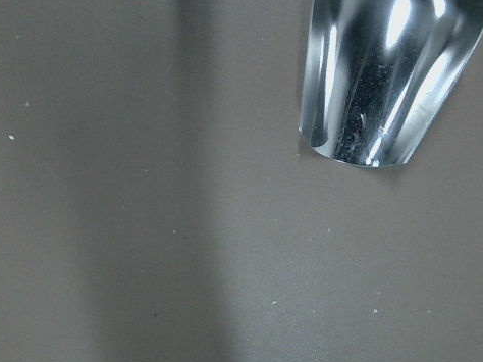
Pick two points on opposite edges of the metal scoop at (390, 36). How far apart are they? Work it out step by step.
Real size: about 9.6 cm
Opposite edges: (311, 14), (467, 59)
Size in the image = sqrt((467 - 311)^2 + (59 - 14)^2) = 162 px
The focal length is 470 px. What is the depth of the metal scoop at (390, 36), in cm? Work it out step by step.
Distance = focal length * real size / size in the image = 470 * 9.6 / 162 = 27.9 cm
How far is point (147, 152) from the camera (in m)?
0.305
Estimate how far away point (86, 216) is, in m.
0.308
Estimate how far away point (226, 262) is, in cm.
31.3
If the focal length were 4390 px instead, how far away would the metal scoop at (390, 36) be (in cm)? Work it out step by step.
Distance = focal length * real size / size in the image = 4390 * 9.6 / 162 = 260.1 cm
